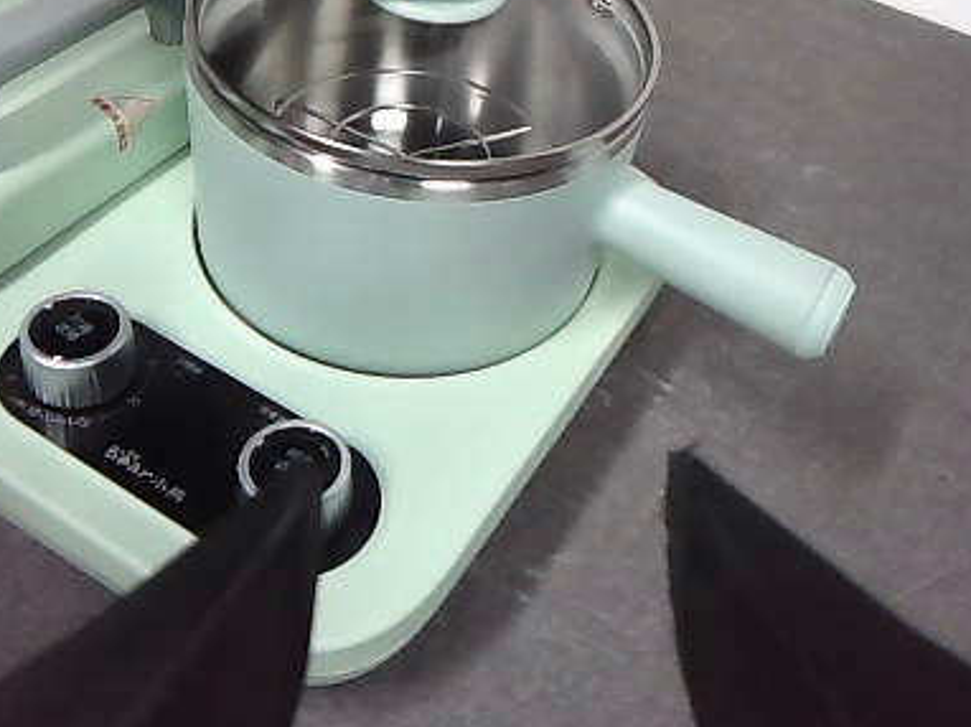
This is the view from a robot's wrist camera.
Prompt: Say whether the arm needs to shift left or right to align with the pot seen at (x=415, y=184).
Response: Left

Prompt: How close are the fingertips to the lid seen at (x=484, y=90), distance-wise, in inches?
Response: Around 12.4 inches

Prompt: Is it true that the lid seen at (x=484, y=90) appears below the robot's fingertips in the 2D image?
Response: No

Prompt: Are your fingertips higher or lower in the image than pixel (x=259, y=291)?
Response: Lower

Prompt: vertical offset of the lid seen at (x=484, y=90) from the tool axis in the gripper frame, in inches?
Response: Down 1.5 inches

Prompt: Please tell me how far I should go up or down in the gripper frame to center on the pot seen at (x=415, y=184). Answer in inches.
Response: Down 1.5 inches

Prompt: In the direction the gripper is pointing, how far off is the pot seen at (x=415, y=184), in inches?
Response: Around 8.1 inches

